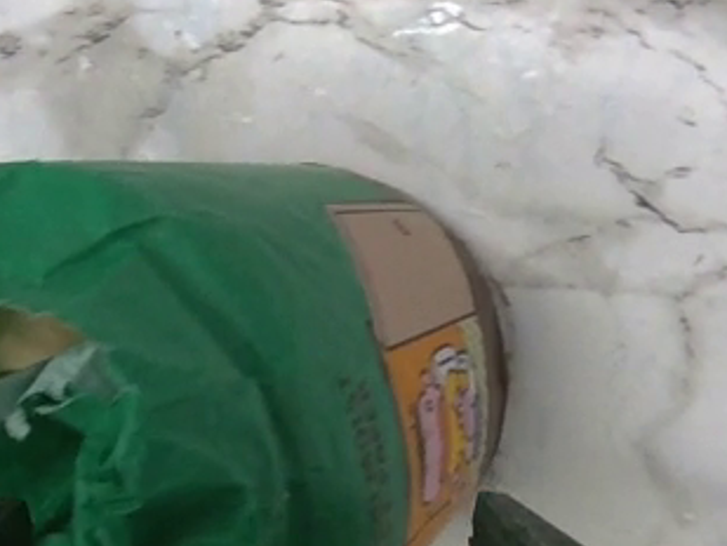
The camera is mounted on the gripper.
Can you measure the point at x=170, y=229 to the point at x=102, y=10? (Unit: cm)
Approx. 15.1 centimeters.

In this picture, how far from the camera is the point at x=128, y=203? (Unit: cm)
Approx. 13.1 centimeters.

Which is nearer to the camera, would you say: the point at x=683, y=121 or the point at x=102, y=10?
The point at x=683, y=121.

